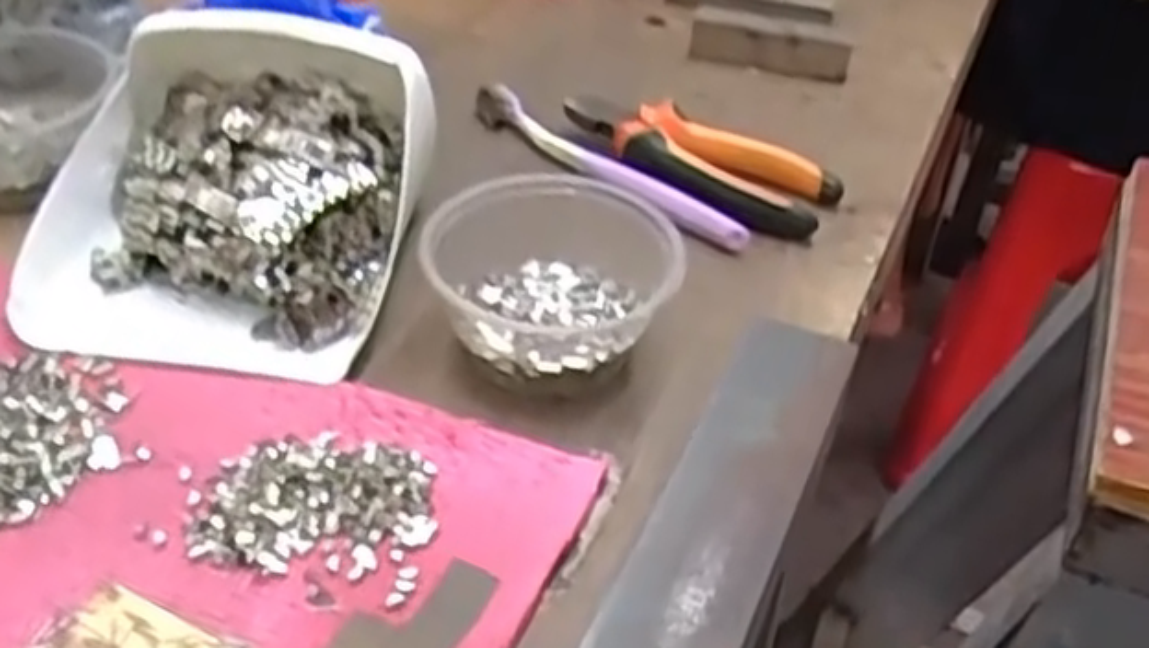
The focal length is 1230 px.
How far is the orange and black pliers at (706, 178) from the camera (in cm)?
63.2
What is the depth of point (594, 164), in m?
0.63
